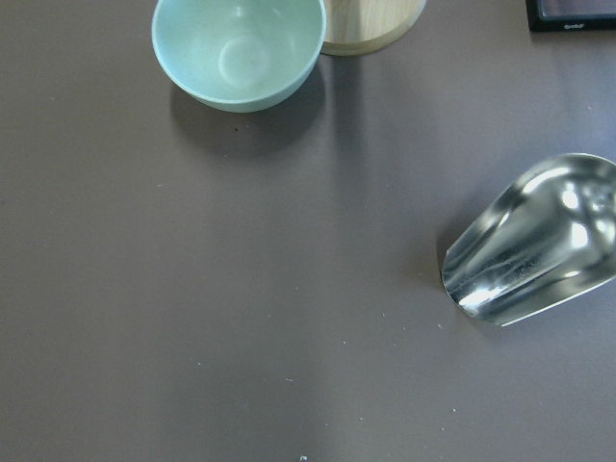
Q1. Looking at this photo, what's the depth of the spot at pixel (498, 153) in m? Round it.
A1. It's 0.37m away.

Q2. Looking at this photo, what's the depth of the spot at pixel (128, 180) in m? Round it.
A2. It's 0.38m away.

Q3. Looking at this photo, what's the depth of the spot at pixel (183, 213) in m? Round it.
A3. It's 0.37m away.

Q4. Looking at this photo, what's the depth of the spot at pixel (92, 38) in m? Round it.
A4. It's 0.41m away.

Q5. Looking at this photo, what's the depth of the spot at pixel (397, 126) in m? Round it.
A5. It's 0.38m away.

